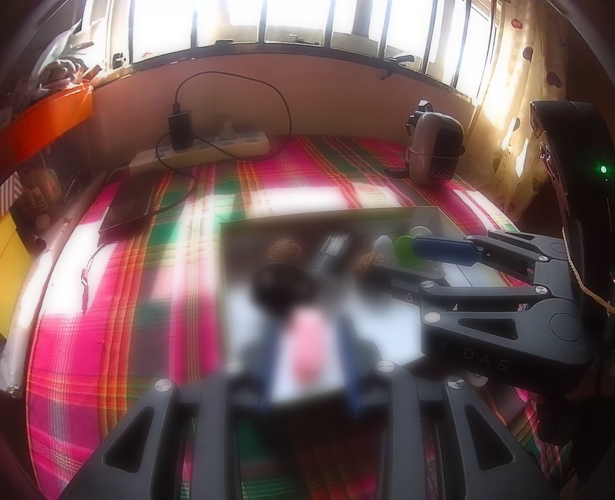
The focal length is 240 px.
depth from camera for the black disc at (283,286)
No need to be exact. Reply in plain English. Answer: In camera coordinates, the black disc at (283,286) has a depth of 16 cm.
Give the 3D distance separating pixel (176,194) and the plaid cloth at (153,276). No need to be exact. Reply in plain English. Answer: Measured in 3D, the distance from pixel (176,194) to the plaid cloth at (153,276) is 15 cm.
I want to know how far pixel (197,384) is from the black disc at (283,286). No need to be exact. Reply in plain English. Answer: In the real scene, pixel (197,384) and the black disc at (283,286) are separated by 10 cm, point to point.
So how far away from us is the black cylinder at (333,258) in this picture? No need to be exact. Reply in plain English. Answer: The camera is separated from the black cylinder at (333,258) by 19 cm.
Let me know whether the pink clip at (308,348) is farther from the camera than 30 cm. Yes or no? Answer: No.
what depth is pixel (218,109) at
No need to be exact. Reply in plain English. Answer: Seen from the camera, pixel (218,109) lies at a depth of 39 cm.
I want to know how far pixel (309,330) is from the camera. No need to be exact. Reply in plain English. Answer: The camera sees pixel (309,330) at a depth of 14 cm.
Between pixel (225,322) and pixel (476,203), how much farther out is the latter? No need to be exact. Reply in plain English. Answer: The difference in camera distance, pixel (476,203) minus pixel (225,322), is 24 cm.
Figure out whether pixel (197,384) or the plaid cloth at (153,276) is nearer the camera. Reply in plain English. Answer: In this photo, of the plaid cloth at (153,276) and pixel (197,384), the one closer to the camera is pixel (197,384).
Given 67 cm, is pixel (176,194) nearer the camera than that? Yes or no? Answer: Yes.
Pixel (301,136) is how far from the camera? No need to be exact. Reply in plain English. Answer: The distance from the camera to pixel (301,136) comes out to 49 cm.
